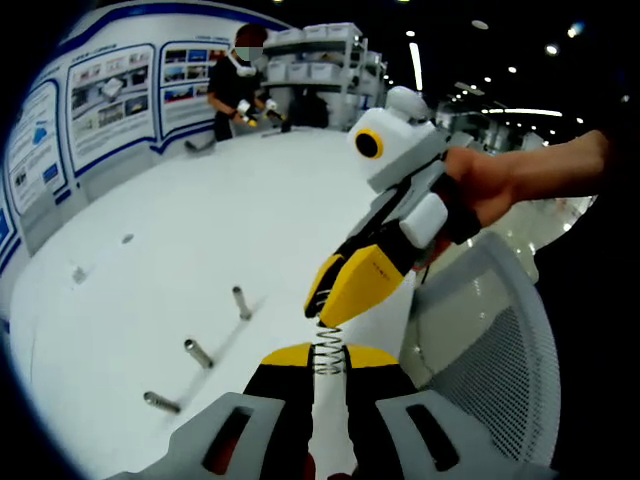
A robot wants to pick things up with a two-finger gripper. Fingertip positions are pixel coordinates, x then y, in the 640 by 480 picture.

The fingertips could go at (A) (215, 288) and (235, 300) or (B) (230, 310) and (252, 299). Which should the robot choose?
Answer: B

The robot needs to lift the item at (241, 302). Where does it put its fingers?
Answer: [[229, 308], [253, 300]]

